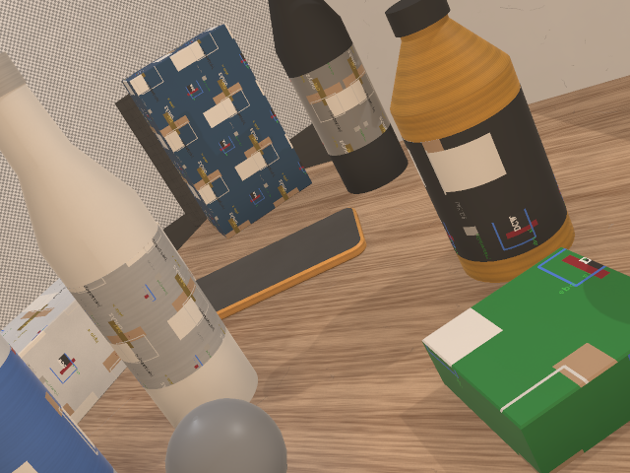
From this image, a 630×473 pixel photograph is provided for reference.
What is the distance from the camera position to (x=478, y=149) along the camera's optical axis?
33.2cm

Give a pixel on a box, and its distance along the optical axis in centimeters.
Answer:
[567,356], 26.0 centimeters

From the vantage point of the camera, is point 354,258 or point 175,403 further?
point 354,258

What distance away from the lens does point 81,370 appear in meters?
0.471

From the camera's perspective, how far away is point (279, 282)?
484 mm

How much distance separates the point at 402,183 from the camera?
550 mm

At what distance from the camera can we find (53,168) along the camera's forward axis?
323 mm

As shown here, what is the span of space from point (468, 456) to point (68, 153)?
0.786 feet

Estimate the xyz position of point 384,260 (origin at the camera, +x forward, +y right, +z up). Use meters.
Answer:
(0.455, 0.048, -0.017)

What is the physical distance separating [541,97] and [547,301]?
612 millimetres

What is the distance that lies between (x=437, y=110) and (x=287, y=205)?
0.322 meters

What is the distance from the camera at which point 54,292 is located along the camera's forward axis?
0.515 m

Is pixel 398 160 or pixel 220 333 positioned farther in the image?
pixel 398 160

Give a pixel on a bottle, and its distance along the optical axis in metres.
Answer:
(474, 144), 0.331 metres

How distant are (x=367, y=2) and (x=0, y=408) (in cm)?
70.6

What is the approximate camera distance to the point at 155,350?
35.4cm

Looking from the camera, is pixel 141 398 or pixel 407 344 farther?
pixel 141 398

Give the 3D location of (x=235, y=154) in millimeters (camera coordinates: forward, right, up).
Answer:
(616, -75, 78)

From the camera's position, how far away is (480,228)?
356mm
